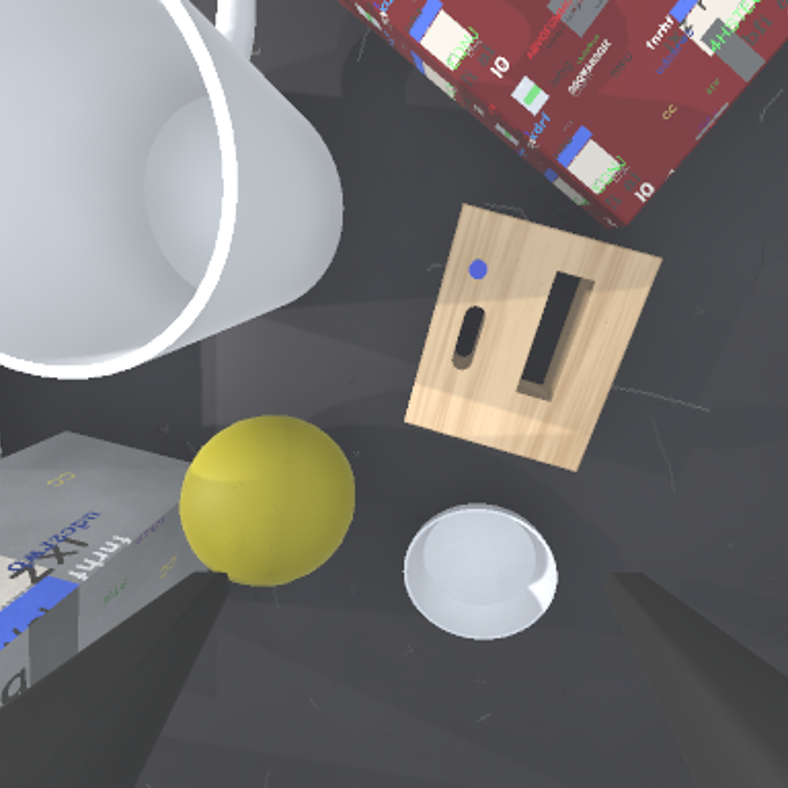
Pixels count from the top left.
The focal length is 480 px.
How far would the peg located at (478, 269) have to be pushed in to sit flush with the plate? approximately 4.0cm
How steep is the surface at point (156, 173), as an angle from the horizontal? approximately 1°
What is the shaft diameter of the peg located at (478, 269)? approximately 0.4cm
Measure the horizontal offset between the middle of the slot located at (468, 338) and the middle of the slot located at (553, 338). approximately 2.6cm
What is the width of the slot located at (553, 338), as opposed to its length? approximately 1.2cm
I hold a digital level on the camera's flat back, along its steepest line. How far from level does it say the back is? approximately 19°
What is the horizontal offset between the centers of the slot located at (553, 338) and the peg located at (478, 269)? approximately 3.2cm
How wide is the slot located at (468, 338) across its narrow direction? approximately 0.7cm
